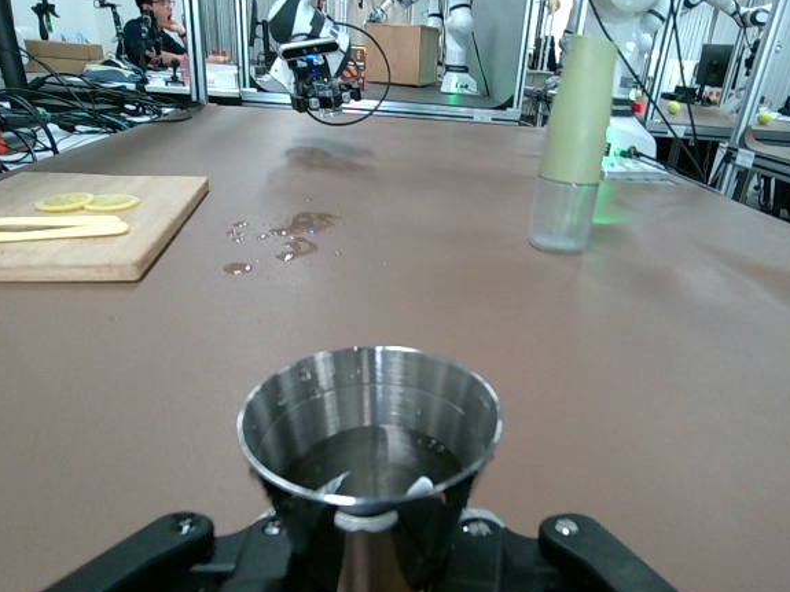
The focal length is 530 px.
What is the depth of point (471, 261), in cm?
58.5
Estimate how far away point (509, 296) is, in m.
0.507
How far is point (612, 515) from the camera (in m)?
0.269
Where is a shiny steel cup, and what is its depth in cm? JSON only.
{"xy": [367, 441], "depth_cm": 11.9}
